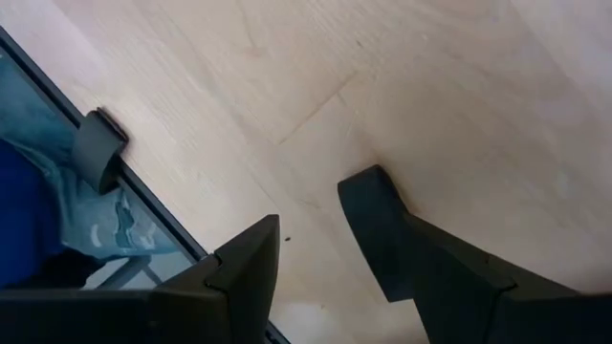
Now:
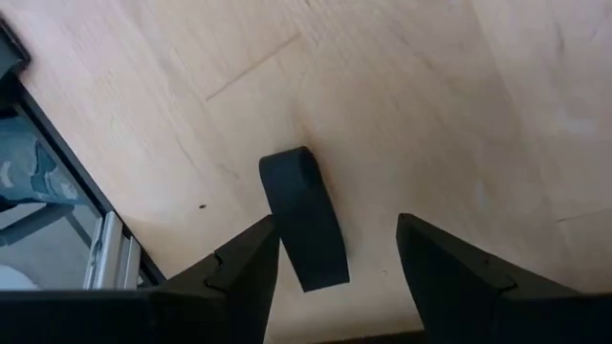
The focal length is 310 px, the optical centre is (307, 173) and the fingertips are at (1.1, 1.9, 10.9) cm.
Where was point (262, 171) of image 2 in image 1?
[341, 194]
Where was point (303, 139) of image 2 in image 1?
[373, 160]
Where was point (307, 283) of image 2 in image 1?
[391, 294]
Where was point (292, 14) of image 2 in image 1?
[347, 57]
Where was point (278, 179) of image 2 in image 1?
[357, 198]
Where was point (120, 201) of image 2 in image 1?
[210, 245]
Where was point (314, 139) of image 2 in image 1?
[383, 157]
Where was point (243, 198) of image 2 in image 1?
[325, 225]
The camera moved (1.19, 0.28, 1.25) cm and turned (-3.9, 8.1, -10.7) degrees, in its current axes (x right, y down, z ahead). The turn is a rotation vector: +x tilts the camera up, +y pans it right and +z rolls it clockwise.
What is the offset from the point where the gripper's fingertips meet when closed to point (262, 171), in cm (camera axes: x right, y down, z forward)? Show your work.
In image 1: (341, 194)
Lens distortion: small
Without the rotation = (341, 194) rotated by (3.9, -8.1, 10.7) degrees = (295, 175)
Shift in x = 295 - 262 = 33 px
Pixels from centre = 295 - 307 = -12 px
Depth = (focal length × move right - pixels from centre × move ahead) / shift = (310 × 1.19 - (-12) × 1.25) / 33 = (368.9 - (-15)) / 33 = 383.9 / 33 = 11.6 cm
Right of the camera = (x - centre x) × depth / focal length = (262 - 307) × 11.6 / 310 = -1.7 cm
Down from the camera = (y - centre y) × depth / focal length = (171 - 173) × 11.6 / 310 = -0.1 cm
Offset = (right, down, depth) - fingertips = (-1.7, -0.1, 11.6) - (1.1, 1.9, 10.9) = (-2.8, -2.0, 0.7) cm
Would the fingertips close on that exact spot? maybe
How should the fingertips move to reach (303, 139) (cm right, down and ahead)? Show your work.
In image 1: (373, 160)
Lens distortion: small
Without the rotation = (373, 160) rotated by (3.9, -8.1, 10.7) degrees = (332, 148)
Shift in x = 332 - 303 = 29 px
Pixels from centre = 332 - 307 = 25 px
Depth = (focal length × move right - pixels from centre × move ahead) / shift = (310 × 1.19 - 25 × 1.25) / 29 = (368.9 - 31.25) / 29 = 337.65 / 29 = 11.6 cm
Right of the camera = (x - centre x) × depth / focal length = (303 - 307) × 11.6 / 310 = -0.1 cm
Down from the camera = (y - centre y) × depth / focal length = (139 - 173) × 11.6 / 310 = -1.3 cm
Offset = (right, down, depth) - fingertips = (-0.1, -1.3, 11.6) - (1.1, 1.9, 10.9) = (-1.2, -3.2, 0.7) cm
Would the fingertips close on that exact spot? no
